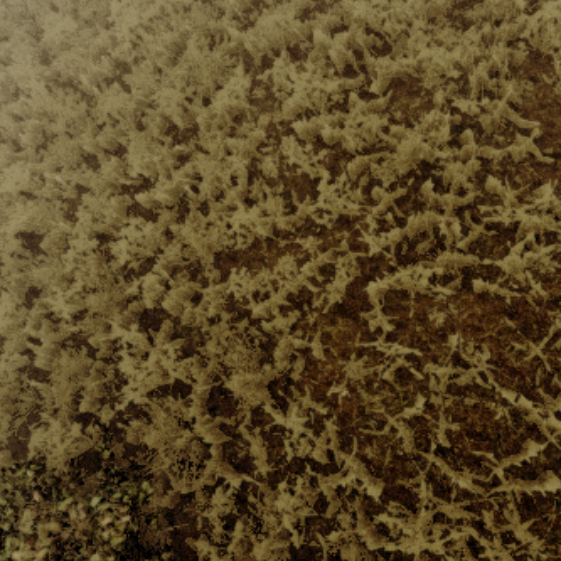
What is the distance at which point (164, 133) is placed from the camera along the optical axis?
21.8 feet

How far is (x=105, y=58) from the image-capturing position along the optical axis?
22.8 feet

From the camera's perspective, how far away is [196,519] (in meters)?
5.75

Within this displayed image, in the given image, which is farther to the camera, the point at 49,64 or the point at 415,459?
the point at 49,64

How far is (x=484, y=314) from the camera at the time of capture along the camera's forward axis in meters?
5.25

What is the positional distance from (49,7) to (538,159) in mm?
7516

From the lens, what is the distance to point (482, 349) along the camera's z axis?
521 centimetres

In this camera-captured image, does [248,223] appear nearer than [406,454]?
No

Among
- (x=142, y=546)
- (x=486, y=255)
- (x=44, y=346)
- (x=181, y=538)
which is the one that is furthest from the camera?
(x=44, y=346)

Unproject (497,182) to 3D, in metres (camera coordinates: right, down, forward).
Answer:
(1.97, -0.94, 5.18)

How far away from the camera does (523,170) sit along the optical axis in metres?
5.34

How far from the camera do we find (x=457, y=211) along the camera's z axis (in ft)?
17.9

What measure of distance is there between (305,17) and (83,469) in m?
5.80

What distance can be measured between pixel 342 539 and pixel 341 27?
5332 mm

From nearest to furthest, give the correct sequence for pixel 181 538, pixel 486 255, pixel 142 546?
pixel 142 546 → pixel 486 255 → pixel 181 538

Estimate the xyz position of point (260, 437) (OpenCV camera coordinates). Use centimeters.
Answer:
(-23, 146, 555)

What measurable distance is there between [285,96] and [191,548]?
484 centimetres

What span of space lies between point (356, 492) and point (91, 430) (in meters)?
2.80

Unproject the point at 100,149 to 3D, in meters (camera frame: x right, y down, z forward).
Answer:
(-2.47, -1.79, 6.94)

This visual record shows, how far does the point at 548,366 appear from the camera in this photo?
4.72 m

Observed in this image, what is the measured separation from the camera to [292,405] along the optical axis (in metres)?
5.43

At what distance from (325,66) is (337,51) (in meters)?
0.36

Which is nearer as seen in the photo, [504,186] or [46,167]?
[504,186]
